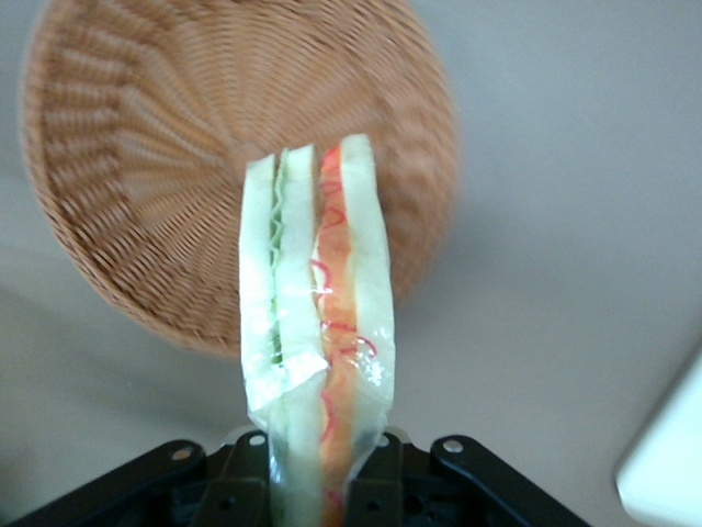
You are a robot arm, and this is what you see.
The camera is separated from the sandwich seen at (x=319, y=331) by 12.9 centimeters.
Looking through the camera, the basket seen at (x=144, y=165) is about 33.0 centimeters away.
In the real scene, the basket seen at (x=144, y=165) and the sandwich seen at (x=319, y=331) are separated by 27.2 centimeters, point to point.
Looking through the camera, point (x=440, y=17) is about 29.2 centimeters away.
